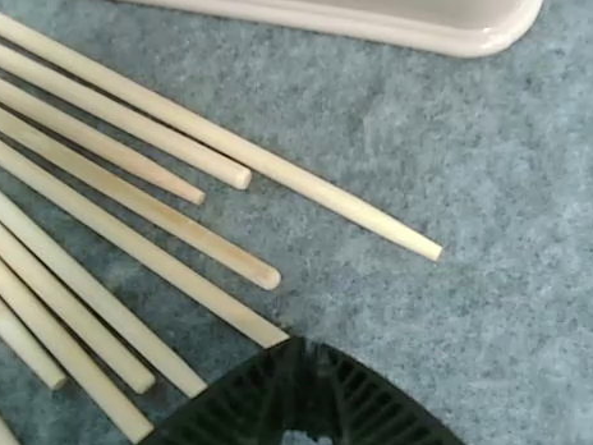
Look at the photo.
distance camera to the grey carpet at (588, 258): 13.0 centimeters.
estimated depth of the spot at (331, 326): 13.7 centimeters.
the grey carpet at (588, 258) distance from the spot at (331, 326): 6.3 centimeters.
